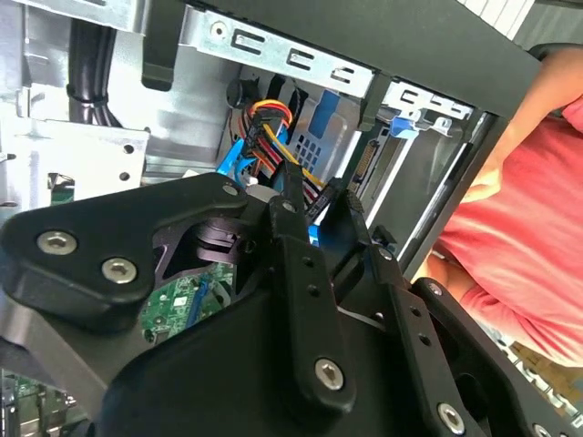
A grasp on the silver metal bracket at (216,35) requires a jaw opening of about 1.1 cm.
